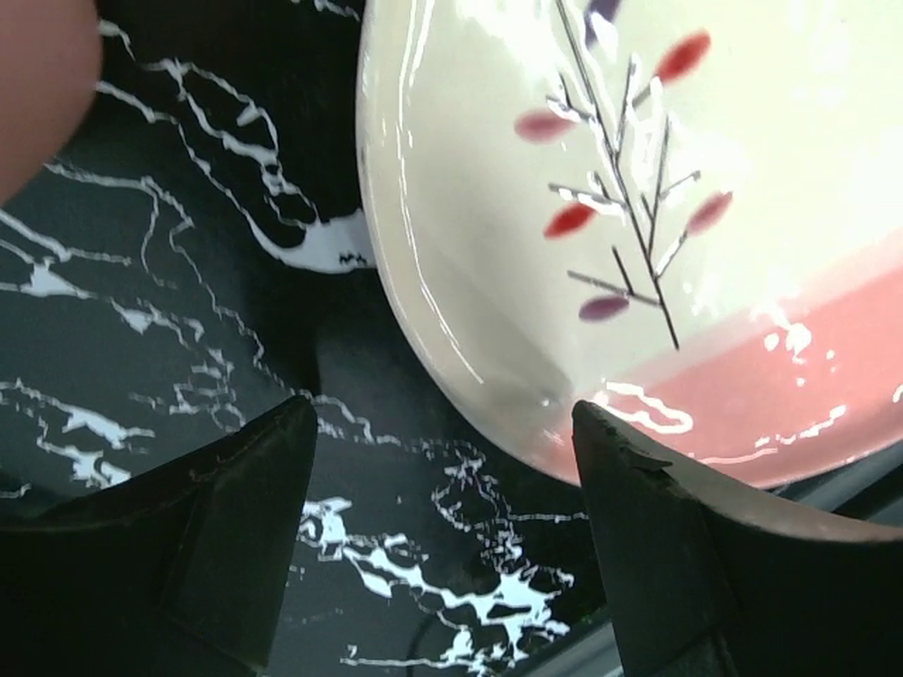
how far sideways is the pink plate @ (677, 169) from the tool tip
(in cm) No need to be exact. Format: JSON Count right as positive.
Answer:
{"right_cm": 5}
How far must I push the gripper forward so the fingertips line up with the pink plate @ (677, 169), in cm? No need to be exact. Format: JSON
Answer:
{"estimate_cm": 3}
